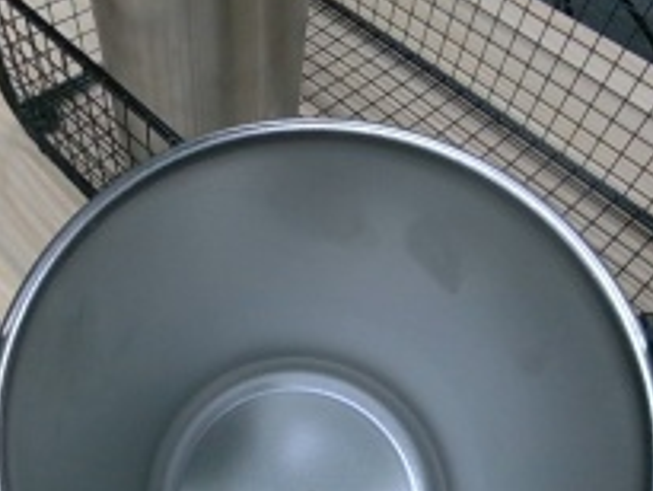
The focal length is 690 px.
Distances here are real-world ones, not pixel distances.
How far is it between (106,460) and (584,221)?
320 millimetres

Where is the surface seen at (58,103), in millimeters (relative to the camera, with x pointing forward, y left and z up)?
(370, 146, 78)

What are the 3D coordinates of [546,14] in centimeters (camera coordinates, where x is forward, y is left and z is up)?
(46.8, -13.8, 14.6)

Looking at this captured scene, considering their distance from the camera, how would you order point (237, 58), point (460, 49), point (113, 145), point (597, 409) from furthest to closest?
point (460, 49) > point (113, 145) > point (237, 58) > point (597, 409)

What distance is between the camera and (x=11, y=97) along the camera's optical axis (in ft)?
1.129

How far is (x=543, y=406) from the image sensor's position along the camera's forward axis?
95 millimetres

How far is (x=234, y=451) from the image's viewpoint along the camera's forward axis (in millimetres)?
106

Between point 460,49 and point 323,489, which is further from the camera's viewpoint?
point 460,49

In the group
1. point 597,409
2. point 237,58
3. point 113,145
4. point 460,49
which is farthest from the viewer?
point 460,49

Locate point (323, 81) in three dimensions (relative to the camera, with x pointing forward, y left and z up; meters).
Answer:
(0.407, 0.003, 0.094)

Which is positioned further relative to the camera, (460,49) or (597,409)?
(460,49)

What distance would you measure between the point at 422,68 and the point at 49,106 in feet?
0.698

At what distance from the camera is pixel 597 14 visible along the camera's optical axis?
1532 millimetres

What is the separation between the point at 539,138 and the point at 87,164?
9.45 inches

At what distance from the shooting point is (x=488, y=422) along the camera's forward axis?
0.100m

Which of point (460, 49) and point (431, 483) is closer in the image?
point (431, 483)

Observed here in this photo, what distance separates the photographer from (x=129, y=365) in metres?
0.096

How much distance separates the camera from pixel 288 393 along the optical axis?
111 mm

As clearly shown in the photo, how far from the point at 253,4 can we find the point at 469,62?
22.1 cm

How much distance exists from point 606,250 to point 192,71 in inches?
8.73

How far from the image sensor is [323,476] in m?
0.105

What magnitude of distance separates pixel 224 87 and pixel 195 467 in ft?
0.613

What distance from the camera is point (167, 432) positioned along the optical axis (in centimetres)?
10.3
